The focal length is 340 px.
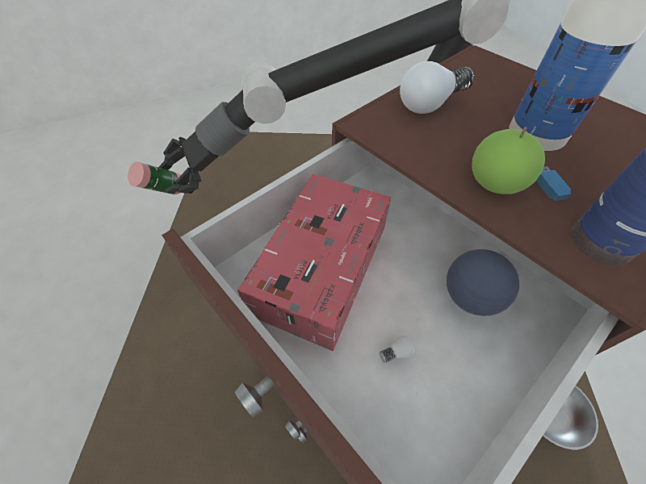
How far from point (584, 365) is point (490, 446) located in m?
0.100

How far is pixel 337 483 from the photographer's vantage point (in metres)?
0.580

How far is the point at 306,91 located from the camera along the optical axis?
1.991 feet

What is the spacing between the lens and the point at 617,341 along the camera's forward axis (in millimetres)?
285

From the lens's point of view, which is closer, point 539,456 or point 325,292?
point 325,292

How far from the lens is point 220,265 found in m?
0.401

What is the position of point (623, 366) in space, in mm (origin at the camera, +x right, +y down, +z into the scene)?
(1215, 504, 1394)

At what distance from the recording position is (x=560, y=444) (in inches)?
22.85

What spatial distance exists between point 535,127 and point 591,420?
55.7cm

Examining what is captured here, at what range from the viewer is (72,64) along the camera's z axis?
2.187 metres

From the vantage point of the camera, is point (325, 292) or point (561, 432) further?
point (561, 432)

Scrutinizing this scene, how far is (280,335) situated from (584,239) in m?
0.291

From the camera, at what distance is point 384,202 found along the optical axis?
1.244ft

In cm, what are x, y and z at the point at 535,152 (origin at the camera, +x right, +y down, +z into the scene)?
(18.7, -7.9, 30.3)

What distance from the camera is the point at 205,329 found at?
741 millimetres

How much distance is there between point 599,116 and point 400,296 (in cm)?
33.2

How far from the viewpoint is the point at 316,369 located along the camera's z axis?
331mm

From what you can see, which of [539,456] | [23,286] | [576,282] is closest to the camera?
[576,282]

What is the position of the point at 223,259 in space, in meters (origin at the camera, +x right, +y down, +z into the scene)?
(-0.116, 0.020, 0.402)

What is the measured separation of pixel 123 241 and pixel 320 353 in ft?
5.822

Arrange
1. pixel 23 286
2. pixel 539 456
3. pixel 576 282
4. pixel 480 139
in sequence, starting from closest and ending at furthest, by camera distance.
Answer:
pixel 576 282, pixel 480 139, pixel 539 456, pixel 23 286

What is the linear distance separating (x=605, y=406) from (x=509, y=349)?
1.411m

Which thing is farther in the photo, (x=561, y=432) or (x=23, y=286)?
(x=23, y=286)
